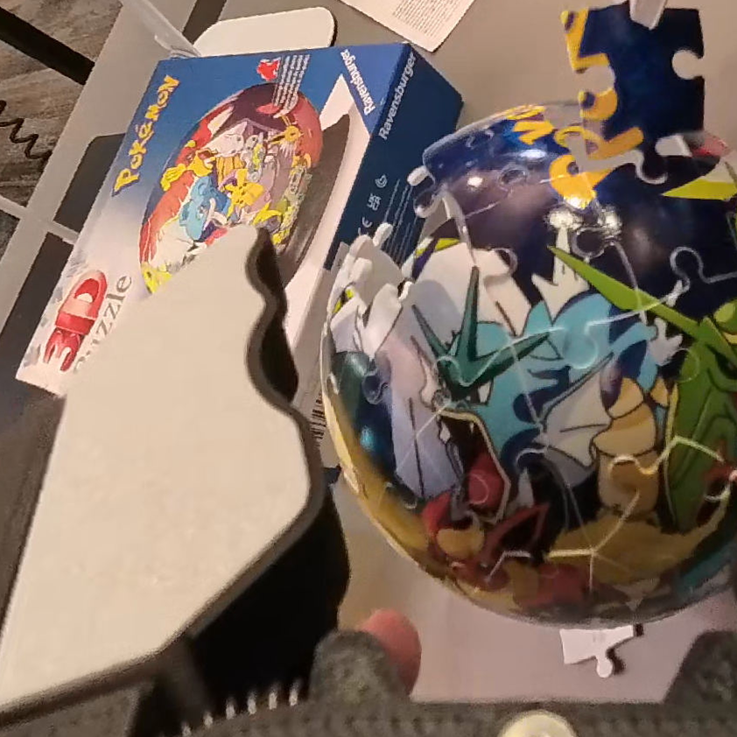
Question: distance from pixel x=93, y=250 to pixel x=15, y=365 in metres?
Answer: about 0.203 m

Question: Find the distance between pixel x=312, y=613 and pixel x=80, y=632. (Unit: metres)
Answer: about 0.021 m

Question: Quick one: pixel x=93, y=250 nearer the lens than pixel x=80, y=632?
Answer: nope

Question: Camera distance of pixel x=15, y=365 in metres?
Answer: about 0.584 m

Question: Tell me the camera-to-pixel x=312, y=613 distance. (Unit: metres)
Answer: about 0.081 m

